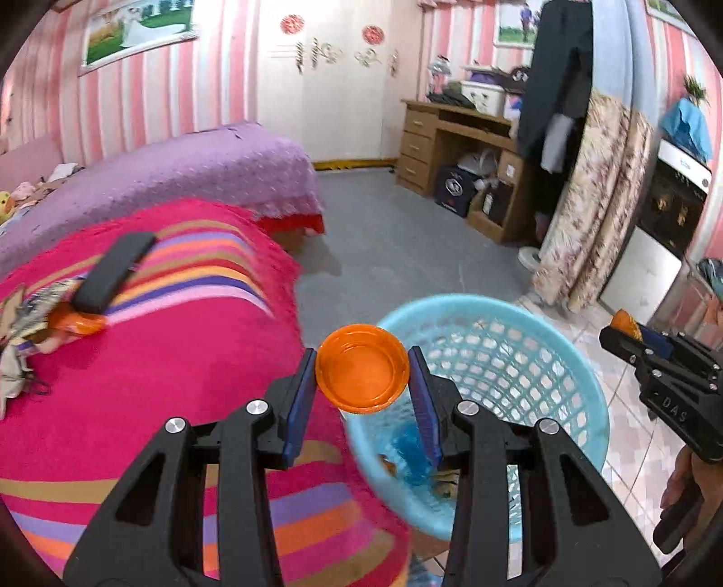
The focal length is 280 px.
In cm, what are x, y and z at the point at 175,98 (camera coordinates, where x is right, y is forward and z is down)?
(-178.9, 176.3, -182.2)

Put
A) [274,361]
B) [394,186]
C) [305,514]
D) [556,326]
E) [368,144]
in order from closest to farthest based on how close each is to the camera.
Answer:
1. [305,514]
2. [274,361]
3. [556,326]
4. [394,186]
5. [368,144]

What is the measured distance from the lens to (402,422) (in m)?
0.377

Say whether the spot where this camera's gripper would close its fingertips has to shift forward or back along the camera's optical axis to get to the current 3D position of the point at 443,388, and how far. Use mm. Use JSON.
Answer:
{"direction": "back", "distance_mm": 43}

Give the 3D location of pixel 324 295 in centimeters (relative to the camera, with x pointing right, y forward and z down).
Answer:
(-13.9, 106.1, 2.9)

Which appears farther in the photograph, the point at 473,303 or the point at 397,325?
the point at 473,303

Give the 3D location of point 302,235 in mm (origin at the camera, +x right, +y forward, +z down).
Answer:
(-257, 1188, -225)

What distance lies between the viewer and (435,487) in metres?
0.308

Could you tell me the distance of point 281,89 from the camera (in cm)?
179.6

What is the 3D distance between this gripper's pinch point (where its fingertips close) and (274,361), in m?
0.126

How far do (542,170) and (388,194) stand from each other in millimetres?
1127

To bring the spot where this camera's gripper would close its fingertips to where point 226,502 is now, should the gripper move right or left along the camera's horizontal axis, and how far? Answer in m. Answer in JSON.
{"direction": "left", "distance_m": 0.028}

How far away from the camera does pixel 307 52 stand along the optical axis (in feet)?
5.477

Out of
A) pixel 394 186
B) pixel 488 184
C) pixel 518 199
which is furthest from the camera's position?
pixel 394 186

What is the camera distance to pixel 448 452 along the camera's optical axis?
62 mm

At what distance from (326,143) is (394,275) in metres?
1.727

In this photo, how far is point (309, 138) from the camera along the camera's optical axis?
7.195ft

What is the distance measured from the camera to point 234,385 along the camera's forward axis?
0.598ft

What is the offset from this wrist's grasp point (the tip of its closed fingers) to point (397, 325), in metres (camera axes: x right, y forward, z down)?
(0.035, 0.128, 0.001)

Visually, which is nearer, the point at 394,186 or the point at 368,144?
the point at 394,186

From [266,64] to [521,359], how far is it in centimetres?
246.4

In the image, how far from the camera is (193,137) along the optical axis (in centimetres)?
149.1

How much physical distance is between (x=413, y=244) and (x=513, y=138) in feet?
2.615

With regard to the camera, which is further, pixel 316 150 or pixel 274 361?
pixel 316 150

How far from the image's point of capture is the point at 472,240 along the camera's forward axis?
1.534m

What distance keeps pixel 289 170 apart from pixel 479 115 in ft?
3.964
